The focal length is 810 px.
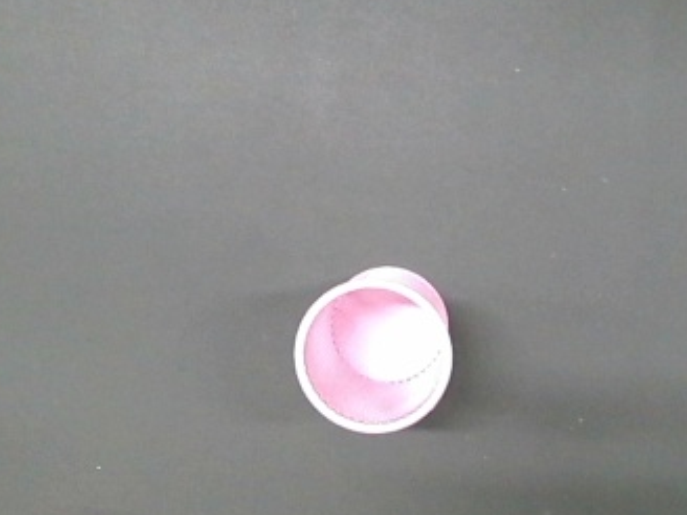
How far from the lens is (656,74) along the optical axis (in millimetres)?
517

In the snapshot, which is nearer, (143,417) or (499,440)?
(499,440)

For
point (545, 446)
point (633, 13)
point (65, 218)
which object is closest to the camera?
point (633, 13)

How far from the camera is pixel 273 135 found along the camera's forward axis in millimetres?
558

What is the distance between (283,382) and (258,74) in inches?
8.35

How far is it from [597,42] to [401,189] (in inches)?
6.31

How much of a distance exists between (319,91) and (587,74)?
0.582 feet

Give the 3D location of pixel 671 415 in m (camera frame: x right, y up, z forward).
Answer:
(0.224, -0.108, 0.536)

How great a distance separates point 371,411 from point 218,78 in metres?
0.25

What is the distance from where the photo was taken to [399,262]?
55.4 centimetres

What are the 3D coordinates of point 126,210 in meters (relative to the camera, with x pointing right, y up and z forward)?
(-0.150, 0.032, 0.579)

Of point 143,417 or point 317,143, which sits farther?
point 143,417

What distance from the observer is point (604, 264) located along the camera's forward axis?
0.53 metres

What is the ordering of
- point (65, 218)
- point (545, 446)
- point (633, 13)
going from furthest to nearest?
point (65, 218) > point (545, 446) > point (633, 13)

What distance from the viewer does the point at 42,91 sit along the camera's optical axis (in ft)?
1.90

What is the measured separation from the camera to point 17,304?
59.8 centimetres

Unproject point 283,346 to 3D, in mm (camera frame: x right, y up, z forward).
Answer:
(-41, -62, 571)

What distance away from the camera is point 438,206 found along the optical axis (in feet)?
1.79

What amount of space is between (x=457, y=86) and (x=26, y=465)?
41.4 cm

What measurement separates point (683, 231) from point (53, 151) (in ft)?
1.42

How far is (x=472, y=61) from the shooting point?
53.4 centimetres

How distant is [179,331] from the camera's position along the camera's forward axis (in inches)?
22.90
